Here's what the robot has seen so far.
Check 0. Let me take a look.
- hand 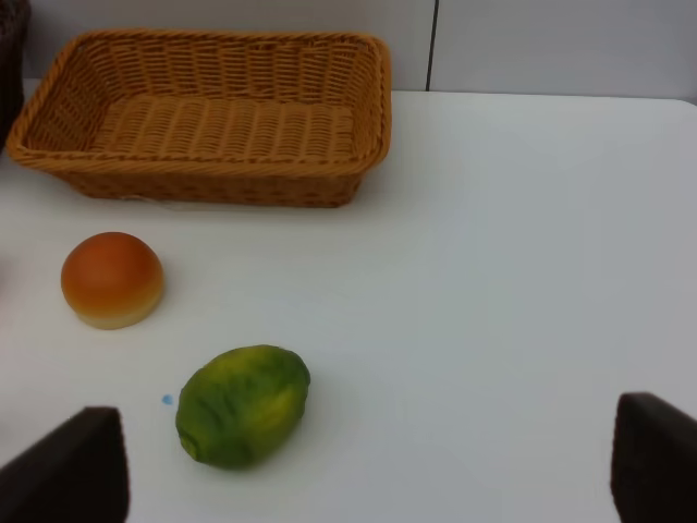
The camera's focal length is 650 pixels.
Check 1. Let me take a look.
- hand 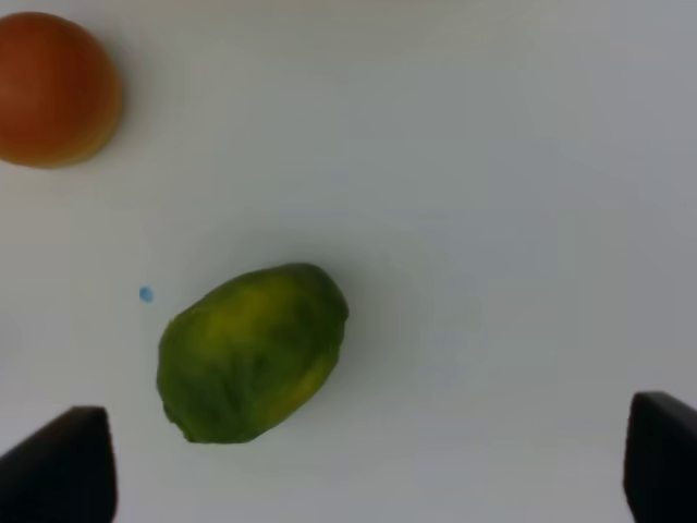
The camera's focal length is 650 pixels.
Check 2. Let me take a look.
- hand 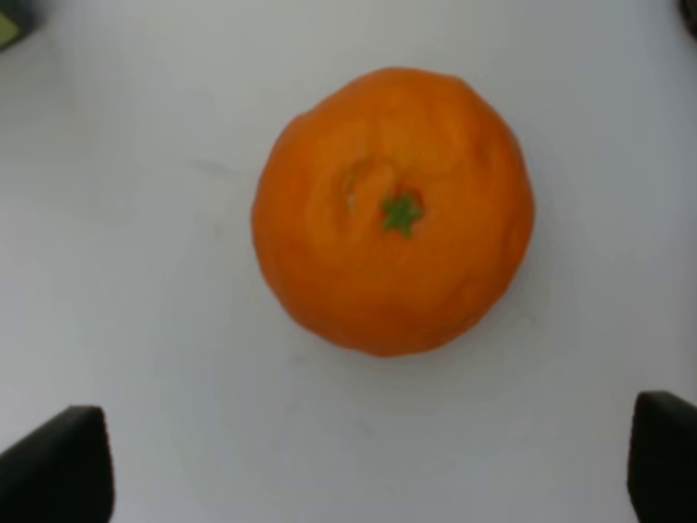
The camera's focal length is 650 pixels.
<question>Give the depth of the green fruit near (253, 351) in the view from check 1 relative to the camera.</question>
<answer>Approximately 25.2 centimetres</answer>
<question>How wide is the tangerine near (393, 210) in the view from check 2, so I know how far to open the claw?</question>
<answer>Approximately 7.2 centimetres</answer>
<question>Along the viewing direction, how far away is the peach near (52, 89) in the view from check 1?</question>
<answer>Approximately 27.7 centimetres</answer>
